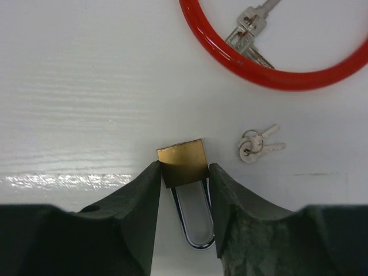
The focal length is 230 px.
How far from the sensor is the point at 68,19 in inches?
5.90

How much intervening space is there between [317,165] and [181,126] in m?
0.102

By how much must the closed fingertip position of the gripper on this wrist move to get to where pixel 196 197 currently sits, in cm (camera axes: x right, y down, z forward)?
(0.8, 2.1, 0.4)

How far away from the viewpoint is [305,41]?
163 mm

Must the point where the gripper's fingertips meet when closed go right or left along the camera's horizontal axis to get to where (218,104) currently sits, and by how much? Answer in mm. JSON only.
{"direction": "right", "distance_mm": 23}

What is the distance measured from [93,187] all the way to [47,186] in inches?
1.17

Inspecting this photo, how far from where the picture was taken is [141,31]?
0.504 ft

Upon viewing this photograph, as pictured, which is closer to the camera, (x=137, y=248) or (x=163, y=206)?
(x=137, y=248)

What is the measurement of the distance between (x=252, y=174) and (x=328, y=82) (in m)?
0.084

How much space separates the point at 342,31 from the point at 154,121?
0.509 ft

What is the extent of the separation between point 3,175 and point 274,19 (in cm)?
21.4

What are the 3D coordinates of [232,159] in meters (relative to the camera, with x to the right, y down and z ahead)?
(0.032, 0.013, 0.156)

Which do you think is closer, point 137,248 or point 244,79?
point 137,248

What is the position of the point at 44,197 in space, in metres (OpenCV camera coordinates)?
(-0.092, 0.037, 0.145)

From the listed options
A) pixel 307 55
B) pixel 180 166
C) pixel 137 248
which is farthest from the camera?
pixel 307 55

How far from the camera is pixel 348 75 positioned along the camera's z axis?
0.158 meters

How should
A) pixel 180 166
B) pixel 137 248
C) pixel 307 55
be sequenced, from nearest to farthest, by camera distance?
pixel 137 248
pixel 180 166
pixel 307 55

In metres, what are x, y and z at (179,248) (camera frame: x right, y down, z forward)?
(-0.005, 0.072, 0.151)

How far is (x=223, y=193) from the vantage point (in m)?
0.094

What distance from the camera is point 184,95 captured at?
0.155 m

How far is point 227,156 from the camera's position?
156 millimetres

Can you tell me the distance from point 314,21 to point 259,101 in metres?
0.074

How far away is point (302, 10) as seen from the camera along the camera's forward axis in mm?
164

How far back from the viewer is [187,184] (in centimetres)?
14.3

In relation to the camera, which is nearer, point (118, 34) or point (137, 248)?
point (137, 248)

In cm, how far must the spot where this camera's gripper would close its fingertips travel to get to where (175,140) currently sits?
2.0

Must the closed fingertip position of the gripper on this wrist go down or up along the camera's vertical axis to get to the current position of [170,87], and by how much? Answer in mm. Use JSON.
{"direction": "up", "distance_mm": 55}
